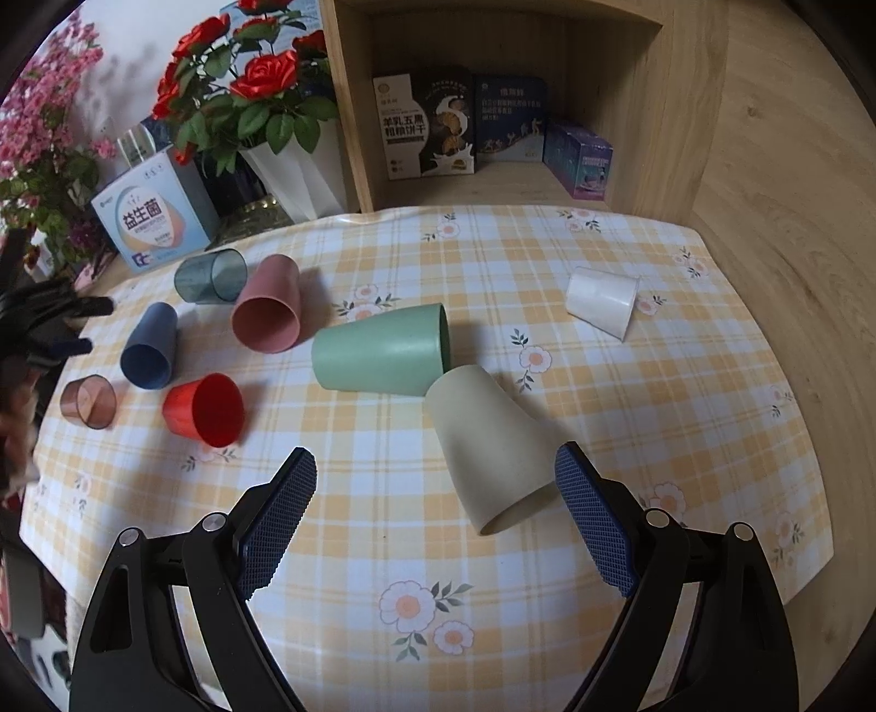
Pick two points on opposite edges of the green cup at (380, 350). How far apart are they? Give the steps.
Real size ≈ 6.2 cm
Opposite edges: (376, 314), (385, 393)
Size in the image = √((385 − 376)² + (393 − 314)²) = 80 px
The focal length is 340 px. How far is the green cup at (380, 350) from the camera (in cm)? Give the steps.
Distance = focal length × real size / size in the image = 340 × 6.2 / 80 = 26.4 cm
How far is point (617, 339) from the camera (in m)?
0.31
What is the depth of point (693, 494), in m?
0.21
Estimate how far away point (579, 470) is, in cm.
9.3
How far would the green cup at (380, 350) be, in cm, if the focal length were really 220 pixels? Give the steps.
Distance = focal length × real size / size in the image = 220 × 6.2 / 80 = 17.1 cm
